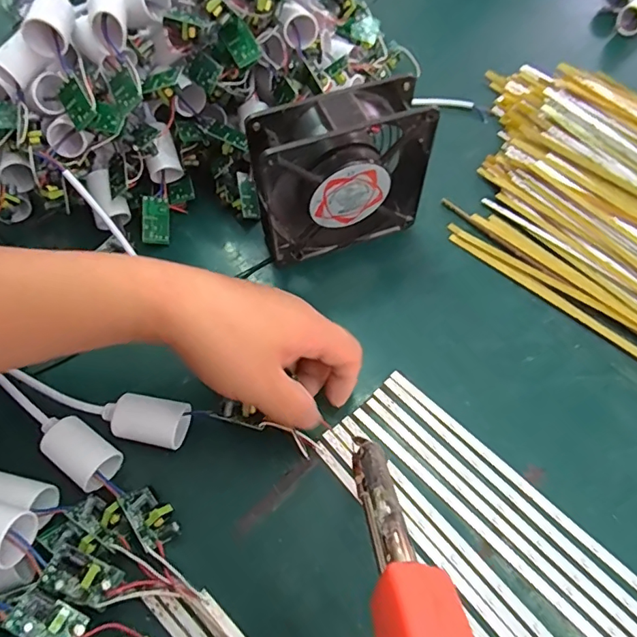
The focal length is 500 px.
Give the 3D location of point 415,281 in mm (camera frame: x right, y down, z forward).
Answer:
(76, -29, 389)

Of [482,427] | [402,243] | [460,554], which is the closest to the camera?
[460,554]

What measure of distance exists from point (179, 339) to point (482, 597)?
219 millimetres

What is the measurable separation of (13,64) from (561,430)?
464 millimetres

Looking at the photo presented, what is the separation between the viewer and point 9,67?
35.4cm

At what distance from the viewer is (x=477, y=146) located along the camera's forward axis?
44.9 cm

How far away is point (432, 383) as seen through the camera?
345 mm

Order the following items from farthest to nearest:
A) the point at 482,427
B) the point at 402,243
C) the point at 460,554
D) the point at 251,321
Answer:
1. the point at 402,243
2. the point at 482,427
3. the point at 460,554
4. the point at 251,321

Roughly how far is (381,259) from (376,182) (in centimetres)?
7.2

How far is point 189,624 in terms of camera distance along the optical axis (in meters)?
0.28

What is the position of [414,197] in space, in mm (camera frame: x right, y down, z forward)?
(74, -94, 384)

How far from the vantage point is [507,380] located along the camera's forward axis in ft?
1.14

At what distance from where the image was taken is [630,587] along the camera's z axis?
28.7cm

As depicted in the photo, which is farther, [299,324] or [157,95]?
[157,95]

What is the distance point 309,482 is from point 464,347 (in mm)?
144

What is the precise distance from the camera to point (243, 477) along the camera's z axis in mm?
318

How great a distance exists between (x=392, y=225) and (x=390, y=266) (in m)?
0.04

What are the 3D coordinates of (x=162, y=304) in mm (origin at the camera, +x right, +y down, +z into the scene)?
(-79, -7, 248)

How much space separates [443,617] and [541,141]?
15.08 inches

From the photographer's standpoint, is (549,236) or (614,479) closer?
(614,479)

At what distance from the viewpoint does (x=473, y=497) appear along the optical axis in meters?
0.31

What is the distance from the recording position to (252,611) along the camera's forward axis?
0.28m
